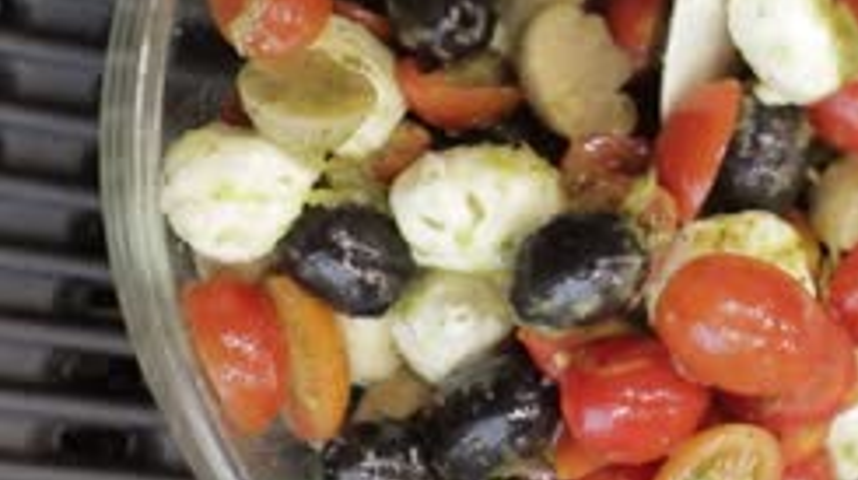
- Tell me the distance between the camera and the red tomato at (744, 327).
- 49.4 centimetres
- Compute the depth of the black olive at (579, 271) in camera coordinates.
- 48.6 centimetres
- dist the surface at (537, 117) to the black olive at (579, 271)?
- 4.3 centimetres
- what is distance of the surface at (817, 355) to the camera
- 50.6 centimetres
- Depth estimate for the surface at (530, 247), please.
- 49.4 centimetres
